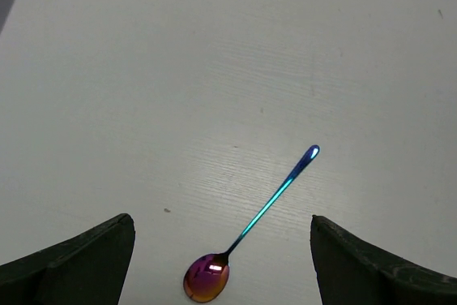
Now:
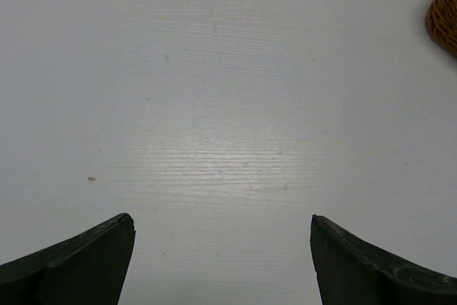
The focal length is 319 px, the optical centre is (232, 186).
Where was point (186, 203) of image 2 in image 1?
[249, 255]
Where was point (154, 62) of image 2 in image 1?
[249, 112]
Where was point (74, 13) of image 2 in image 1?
[187, 54]
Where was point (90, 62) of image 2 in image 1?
[191, 101]
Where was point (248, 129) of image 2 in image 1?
[324, 196]
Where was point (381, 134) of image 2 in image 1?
out of view
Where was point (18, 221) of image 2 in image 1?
hidden
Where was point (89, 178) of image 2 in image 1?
[165, 210]
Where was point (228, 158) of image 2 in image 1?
[299, 221]
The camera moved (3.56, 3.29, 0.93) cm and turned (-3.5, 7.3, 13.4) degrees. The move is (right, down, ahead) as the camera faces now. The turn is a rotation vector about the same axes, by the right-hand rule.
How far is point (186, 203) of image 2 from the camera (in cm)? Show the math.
In image 1: (249, 255)
Lens distortion: small
Corrected for the turn = (249, 255) rotated by (3.5, -7.3, -13.4) degrees = (222, 234)
Parallax in x = 222 - 186 = 36 px
Pixels from centre = 222 - 232 = -10 px
Depth = (focal length * move right - pixels from centre * move ahead) / parallax = (319 * 3.56 - (-10) * 0.93) / 36 = (1135.64 - (-9.3)) / 36 = 1144.94 / 36 = 31.8 cm
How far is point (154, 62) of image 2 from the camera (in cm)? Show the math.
In image 1: (249, 112)
Lens distortion: small
Corrected for the turn = (249, 112) rotated by (3.5, -7.3, -13.4) degrees = (188, 94)
Parallax in x = 188 - 154 = 34 px
Pixels from centre = 188 - 232 = -44 px
Depth = (focal length * move right - pixels from centre * move ahead) / parallax = (319 * 3.56 - (-44) * 0.93) / 34 = (1135.64 - (-40.92)) / 34 = 1176.56 / 34 = 34.6 cm
